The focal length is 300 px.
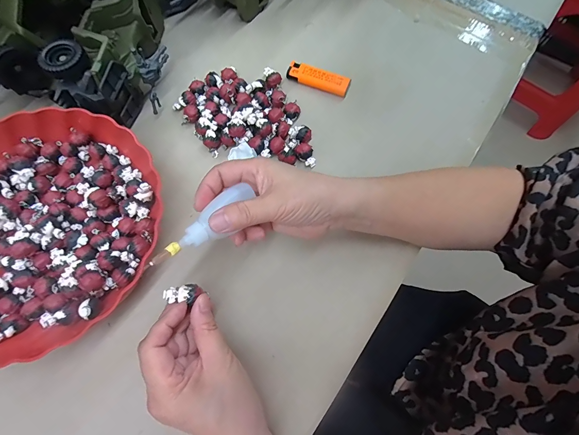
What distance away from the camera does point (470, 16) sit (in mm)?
433

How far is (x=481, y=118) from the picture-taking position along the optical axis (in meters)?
0.370

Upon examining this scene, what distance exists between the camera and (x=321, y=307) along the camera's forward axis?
0.297 metres

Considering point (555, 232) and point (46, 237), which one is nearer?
point (555, 232)

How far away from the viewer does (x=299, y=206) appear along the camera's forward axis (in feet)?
0.771

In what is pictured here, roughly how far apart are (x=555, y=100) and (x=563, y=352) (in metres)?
1.428

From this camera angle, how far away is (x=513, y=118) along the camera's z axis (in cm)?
122.2

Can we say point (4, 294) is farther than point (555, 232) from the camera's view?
Yes

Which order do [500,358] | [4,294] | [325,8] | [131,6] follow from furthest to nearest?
[325,8] > [131,6] > [4,294] > [500,358]

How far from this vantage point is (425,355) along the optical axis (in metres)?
0.368

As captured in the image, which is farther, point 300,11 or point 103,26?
point 300,11

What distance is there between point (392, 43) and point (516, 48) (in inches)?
6.92

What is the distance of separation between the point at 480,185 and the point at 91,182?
39.8 centimetres

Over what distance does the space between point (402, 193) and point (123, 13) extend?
0.378 metres

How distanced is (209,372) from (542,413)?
20.9 cm

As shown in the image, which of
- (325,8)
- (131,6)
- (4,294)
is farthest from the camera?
(325,8)

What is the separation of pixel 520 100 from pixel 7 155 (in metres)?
1.548

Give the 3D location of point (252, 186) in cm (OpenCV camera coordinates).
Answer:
(-3.2, -2.6, 25.8)

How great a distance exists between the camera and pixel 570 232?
226mm

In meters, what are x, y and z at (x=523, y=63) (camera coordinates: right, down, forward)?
(0.320, -0.211, 0.409)

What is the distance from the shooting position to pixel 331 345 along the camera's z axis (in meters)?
0.285

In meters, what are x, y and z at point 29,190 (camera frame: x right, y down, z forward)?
(-0.284, -0.029, 0.325)

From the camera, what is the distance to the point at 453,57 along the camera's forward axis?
0.393 m
